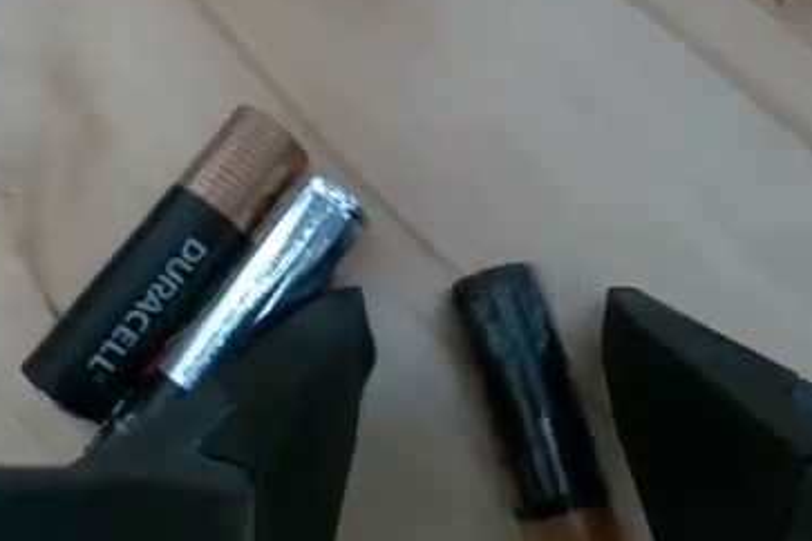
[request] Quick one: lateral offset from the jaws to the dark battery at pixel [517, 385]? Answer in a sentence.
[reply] It comes to 0.5 cm right.
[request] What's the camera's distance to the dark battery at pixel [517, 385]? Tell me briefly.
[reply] Around 10.3 cm.
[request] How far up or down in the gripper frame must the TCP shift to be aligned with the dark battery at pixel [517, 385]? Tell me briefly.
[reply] 0.5 cm down.
